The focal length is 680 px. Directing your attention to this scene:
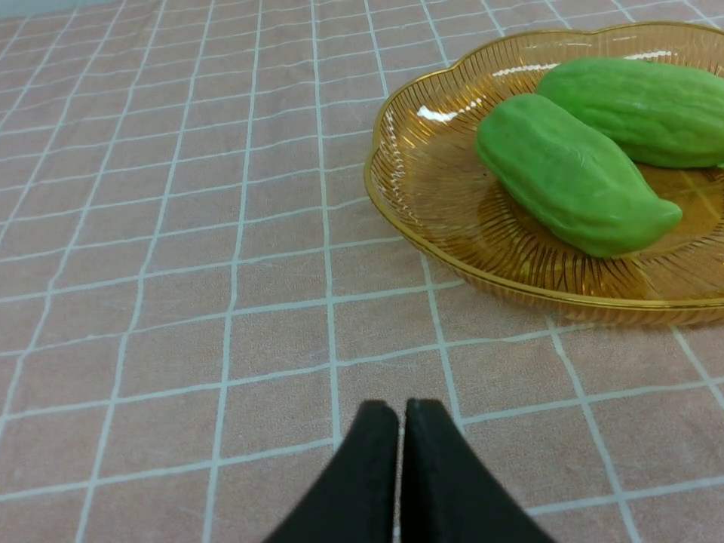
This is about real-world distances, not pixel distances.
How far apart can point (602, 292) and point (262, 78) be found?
1.088ft

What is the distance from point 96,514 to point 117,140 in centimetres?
29.9

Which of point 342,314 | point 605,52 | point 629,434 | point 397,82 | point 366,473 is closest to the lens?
point 366,473

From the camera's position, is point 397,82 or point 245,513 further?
point 397,82

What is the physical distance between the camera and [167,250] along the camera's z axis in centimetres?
37.4

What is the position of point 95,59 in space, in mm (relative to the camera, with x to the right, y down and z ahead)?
(-230, -183, 601)

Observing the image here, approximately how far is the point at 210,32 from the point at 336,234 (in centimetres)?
33.8

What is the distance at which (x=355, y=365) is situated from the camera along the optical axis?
0.949 ft

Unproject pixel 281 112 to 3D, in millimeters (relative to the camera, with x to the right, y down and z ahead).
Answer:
(-56, -110, 476)

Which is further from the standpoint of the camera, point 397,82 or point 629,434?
point 397,82

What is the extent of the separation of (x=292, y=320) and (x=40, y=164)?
26.1 cm

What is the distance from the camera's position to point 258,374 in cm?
29.5

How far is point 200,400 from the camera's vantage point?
289 millimetres

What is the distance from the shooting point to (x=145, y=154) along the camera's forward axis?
0.461 meters

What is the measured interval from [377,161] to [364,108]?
4.98 inches

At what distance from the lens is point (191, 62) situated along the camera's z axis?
0.567 meters

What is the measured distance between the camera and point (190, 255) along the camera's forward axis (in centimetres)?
36.7

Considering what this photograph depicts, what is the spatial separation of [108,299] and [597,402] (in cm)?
23.9

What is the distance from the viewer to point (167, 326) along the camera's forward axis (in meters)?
0.324

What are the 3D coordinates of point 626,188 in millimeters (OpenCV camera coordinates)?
(110, -34, 281)

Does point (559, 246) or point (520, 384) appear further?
point (559, 246)

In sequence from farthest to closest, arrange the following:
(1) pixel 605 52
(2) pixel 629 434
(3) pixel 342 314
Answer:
(1) pixel 605 52, (3) pixel 342 314, (2) pixel 629 434

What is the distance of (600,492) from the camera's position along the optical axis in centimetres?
23.0
